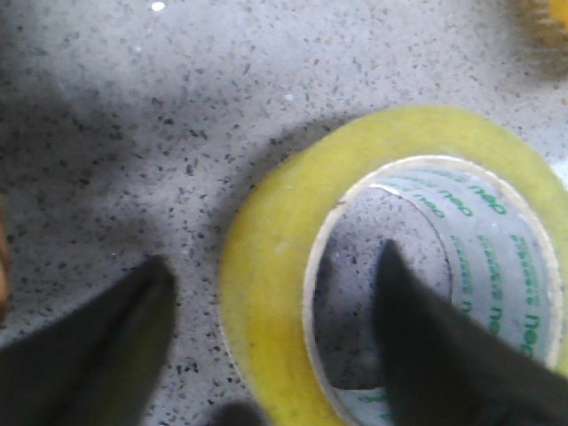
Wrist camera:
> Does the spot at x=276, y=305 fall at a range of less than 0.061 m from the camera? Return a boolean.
false
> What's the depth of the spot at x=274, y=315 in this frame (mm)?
103 mm
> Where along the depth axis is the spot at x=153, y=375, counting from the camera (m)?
0.104 m
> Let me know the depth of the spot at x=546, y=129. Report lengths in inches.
7.7 in
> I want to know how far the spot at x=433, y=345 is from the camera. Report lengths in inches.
3.3 in
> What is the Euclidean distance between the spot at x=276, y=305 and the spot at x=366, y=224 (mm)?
73 mm
